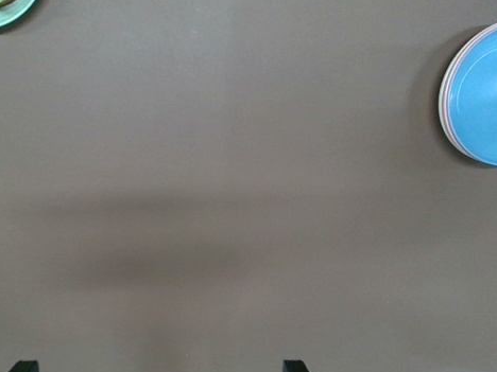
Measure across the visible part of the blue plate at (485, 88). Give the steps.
Actual span ≈ 18.0 cm
Opposite edges: (485, 34), (485, 162)
Span in the image = 162 − 34 = 128 px
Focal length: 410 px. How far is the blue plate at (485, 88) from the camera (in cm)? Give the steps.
Depth = focal length × actual span / span in the image = 410 × 18.0 / 128 = 57.7 cm
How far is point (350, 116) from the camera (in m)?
0.60
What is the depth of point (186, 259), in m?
0.65
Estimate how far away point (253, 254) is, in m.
0.65
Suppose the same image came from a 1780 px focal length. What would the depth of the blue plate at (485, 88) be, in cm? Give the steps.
Depth = focal length × actual span / span in the image = 1780 × 18.0 / 128 = 250.3 cm
